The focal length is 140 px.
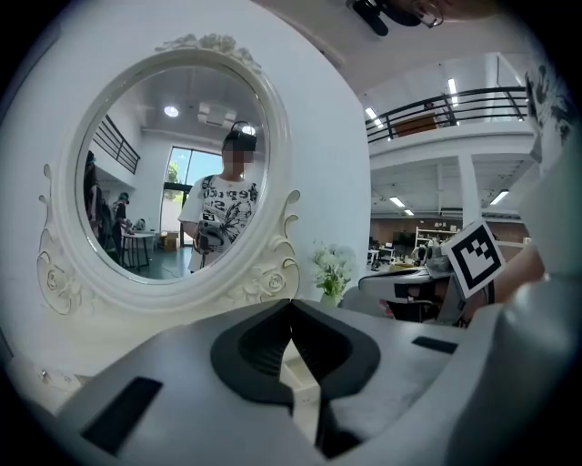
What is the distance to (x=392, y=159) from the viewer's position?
202.8 cm

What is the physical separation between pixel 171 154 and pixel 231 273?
28.3 centimetres

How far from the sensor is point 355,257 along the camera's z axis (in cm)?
33.3

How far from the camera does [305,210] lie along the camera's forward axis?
0.406 meters

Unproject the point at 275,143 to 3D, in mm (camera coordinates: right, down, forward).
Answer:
(-36, -218, 300)

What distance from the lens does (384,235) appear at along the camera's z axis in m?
4.670

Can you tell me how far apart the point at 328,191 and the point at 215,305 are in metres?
0.480

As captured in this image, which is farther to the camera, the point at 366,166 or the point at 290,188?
the point at 366,166

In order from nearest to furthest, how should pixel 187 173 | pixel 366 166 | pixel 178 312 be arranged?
pixel 178 312
pixel 187 173
pixel 366 166

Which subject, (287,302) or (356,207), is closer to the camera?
(287,302)

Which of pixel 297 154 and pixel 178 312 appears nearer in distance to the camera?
pixel 178 312

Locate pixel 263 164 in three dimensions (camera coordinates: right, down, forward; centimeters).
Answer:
(-6.6, -16.5, 30.9)

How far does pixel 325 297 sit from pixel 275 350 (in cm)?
35.2

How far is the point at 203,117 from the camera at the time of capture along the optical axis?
0.776 ft

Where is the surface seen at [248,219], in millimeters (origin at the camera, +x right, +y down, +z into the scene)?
(-91, -28, 290)

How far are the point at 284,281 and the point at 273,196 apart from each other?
0.668ft

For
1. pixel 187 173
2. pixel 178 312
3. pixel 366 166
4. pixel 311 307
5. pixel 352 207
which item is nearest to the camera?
pixel 311 307

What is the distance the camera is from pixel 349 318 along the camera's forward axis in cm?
7.3

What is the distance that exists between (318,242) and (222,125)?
1.419 feet

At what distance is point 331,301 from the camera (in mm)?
390

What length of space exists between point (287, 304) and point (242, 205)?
0.247 metres

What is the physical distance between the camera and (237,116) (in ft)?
0.897

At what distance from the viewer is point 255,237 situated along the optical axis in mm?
283
